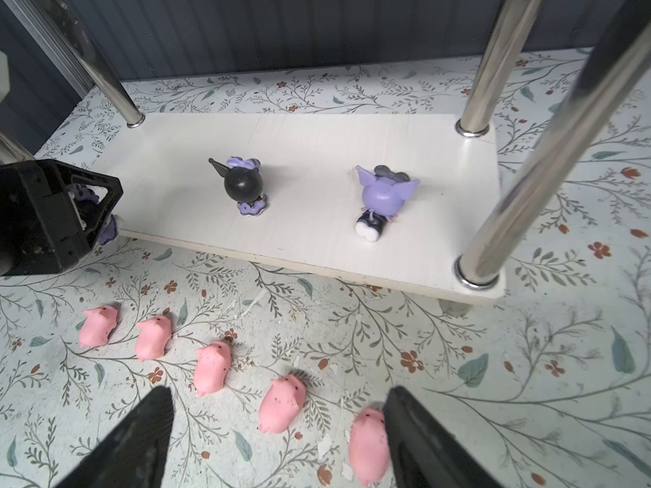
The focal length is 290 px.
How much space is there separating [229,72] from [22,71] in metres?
0.460

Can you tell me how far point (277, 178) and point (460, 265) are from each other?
0.193m

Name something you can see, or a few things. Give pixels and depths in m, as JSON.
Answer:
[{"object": "mat", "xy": [550, 387], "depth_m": 0.266}, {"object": "shelf", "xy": [306, 240], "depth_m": 0.275}]

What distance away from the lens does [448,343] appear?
0.287 meters

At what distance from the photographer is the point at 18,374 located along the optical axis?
0.959 feet

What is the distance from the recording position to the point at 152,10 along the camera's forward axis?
20.20 inches

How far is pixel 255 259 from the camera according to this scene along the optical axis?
0.917ft

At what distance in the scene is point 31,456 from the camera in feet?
0.828

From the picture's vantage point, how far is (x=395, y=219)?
0.910ft

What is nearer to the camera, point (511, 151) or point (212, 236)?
point (212, 236)

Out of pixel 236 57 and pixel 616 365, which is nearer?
pixel 616 365

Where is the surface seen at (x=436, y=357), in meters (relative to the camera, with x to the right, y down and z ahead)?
(0.095, 0.095, 0.281)

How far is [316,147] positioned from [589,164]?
30.3 centimetres

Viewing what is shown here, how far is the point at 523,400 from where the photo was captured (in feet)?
0.863

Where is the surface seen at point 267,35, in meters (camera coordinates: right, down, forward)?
(-0.113, -0.372, 0.530)

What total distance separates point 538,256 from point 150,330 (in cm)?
39.8

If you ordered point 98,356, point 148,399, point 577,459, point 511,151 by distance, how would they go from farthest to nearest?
point 511,151, point 98,356, point 577,459, point 148,399

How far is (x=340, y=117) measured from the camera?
1.170 ft
